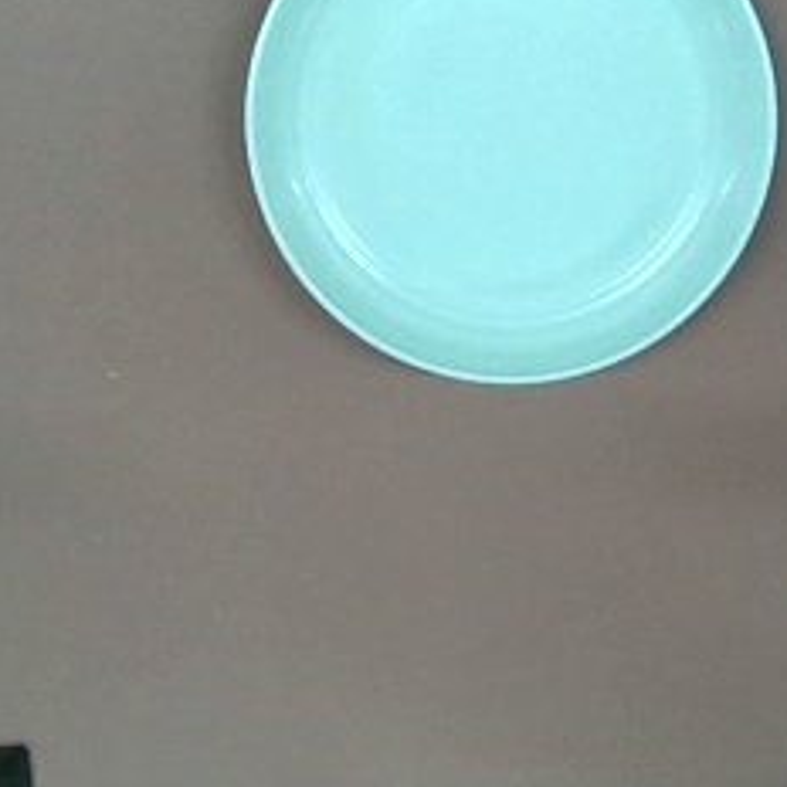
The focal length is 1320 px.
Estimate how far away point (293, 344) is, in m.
0.54
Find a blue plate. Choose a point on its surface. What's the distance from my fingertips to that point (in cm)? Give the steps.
Where the fingertips would meet: pixel (431, 785), depth ≈ 16.4 cm
Blue plate: pixel (513, 117), depth ≈ 50.7 cm
Forward = object depth − fingertip depth = 50.7 − 16.4 = 34.3 cm
Right of the fingertips ≈ 0.9 cm
Down from the fingertips ≈ -13.3 cm
Distance = √(forward² + right² + down²) = √(34.3² + 0.9² + (-13.3)²) = 36.8 cm
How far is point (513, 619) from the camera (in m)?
0.57
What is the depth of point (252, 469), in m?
0.55
